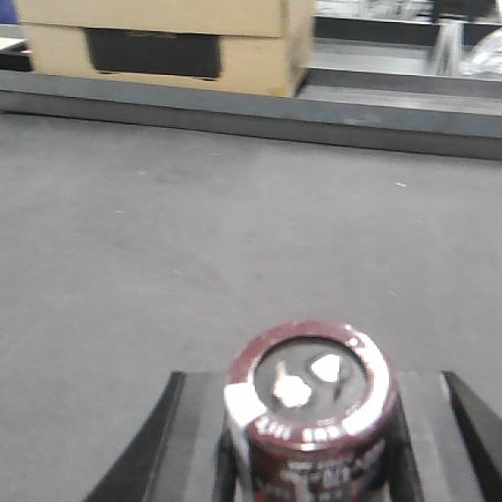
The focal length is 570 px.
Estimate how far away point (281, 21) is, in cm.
88.3
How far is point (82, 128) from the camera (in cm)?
100.7
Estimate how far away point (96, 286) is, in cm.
65.4
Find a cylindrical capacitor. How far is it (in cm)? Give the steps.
Location: (309, 391)
Edge pixels: (233, 437), (387, 437)
Span in the image = 387 − 233 = 154 px
Real span ≈ 2.6 cm
Depth = focal length × real span ÷ span in the image = 570 × 2.6 ÷ 154 = 9.6 cm
